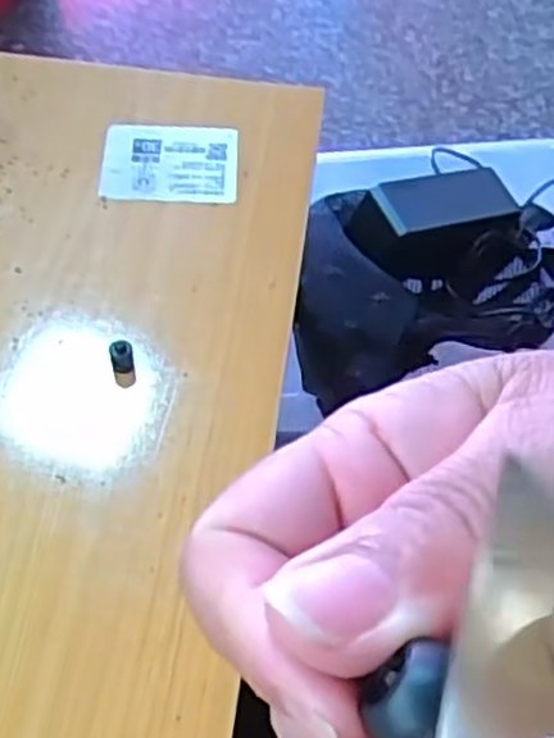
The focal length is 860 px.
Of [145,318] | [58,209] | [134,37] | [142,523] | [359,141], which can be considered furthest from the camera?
[134,37]

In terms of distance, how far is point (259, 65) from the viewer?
4.392 feet

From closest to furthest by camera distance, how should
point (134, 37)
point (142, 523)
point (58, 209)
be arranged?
point (142, 523)
point (58, 209)
point (134, 37)

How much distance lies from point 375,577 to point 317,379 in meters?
0.492

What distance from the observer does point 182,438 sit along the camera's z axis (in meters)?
0.303

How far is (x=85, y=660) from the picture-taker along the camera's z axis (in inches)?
9.83

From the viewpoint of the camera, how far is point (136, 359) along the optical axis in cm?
31.9

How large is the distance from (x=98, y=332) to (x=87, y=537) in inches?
3.35

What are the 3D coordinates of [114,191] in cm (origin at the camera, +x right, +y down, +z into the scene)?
(-7.0, -7.6, 37.7)

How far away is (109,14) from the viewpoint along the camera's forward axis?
4.681 ft

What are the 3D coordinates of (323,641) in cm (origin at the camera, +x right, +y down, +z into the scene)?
(0.6, 3.4, 10.6)

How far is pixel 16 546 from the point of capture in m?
0.271

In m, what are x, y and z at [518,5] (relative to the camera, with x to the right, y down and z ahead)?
(0.385, -0.577, 1.443)

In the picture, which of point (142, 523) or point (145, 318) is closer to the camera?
point (142, 523)

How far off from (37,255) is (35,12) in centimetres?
121.6

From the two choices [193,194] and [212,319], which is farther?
[193,194]

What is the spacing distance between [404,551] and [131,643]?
0.534 feet

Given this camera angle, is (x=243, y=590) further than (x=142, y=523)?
No

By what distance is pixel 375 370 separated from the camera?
0.597 metres

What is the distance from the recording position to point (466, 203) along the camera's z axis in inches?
25.47

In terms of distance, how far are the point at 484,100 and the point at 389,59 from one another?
6.21 inches

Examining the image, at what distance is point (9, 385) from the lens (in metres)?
0.312

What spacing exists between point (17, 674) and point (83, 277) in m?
0.163
